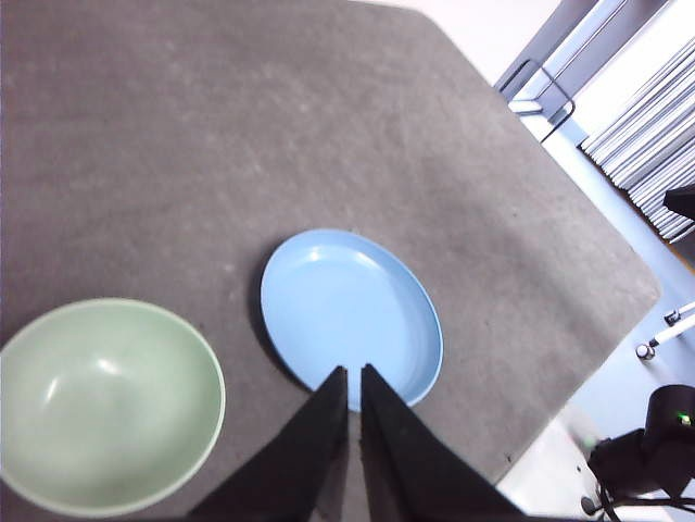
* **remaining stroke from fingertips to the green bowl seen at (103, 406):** 189 millimetres.
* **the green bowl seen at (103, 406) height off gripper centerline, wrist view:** 148 millimetres down.
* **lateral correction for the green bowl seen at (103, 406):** Left.
